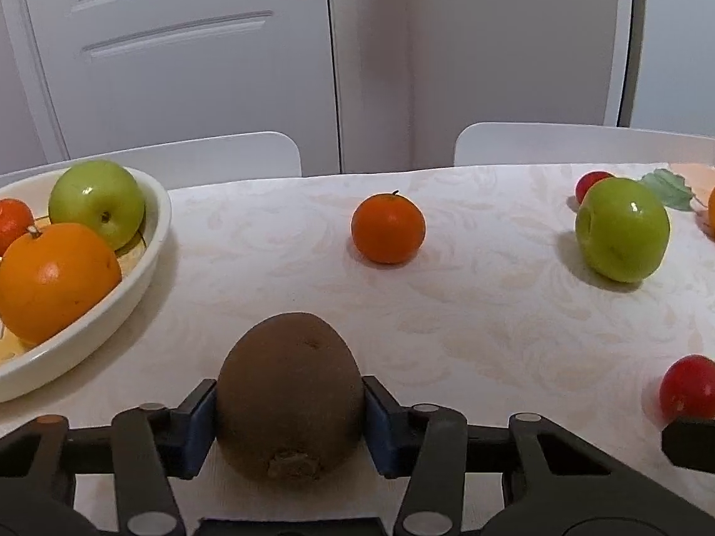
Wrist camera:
**Pretend the robot grabs the green apple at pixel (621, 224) and brings it to the white bowl at pixel (62, 351). Does the gripper carry it left or right in the frame?**
Left.

**Considering the location of the tangerine at pixel (58, 272), what displacement along the camera's left/right, up/down and forward/back would the brown kiwi at pixel (291, 404) need to reach it? [m]**
0.094 metres left, 0.038 metres up, 0.047 metres forward.

**Do you think the brown kiwi is narrow enough for the gripper fingers if they open to 0.066 metres? (Y/N)**
Y.

**The white bowl at pixel (62, 351) won't move. To reach it, does the green apple go up or down in the image?**
Down.

